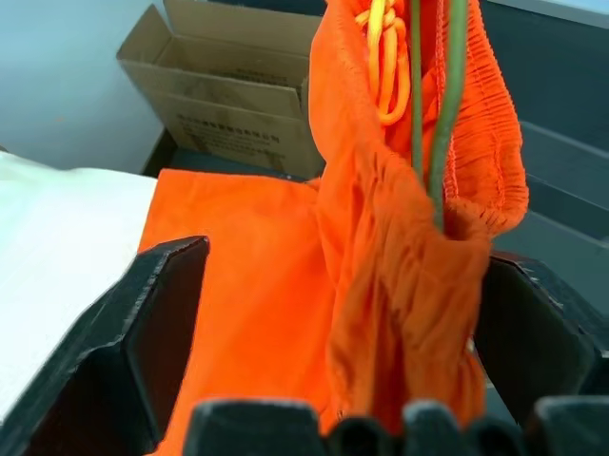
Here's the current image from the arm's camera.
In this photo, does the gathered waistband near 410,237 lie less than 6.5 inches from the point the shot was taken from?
Yes

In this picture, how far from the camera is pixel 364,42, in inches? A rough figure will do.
Roughly 5 inches.

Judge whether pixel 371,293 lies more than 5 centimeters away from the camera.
Yes

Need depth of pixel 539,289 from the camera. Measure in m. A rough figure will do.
Around 0.07 meters.

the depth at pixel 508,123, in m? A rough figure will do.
Its depth is about 0.10 meters.

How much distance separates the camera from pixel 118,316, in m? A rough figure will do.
Maybe 0.06 meters.

